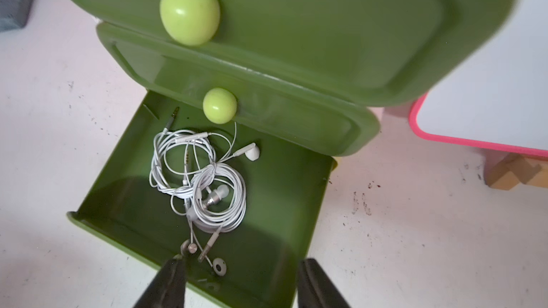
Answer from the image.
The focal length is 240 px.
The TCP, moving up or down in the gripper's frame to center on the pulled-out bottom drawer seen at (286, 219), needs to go 9.2 cm down.
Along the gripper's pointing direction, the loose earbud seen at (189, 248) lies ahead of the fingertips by 10.0 cm.
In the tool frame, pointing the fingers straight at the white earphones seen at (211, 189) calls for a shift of 3.8 cm left and 7.5 cm down.
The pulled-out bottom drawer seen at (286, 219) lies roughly 15.7 cm from the fingertips.
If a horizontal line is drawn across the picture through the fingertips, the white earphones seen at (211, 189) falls above it.
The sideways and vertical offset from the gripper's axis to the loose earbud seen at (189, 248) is 5.5 cm left and 10.7 cm down.
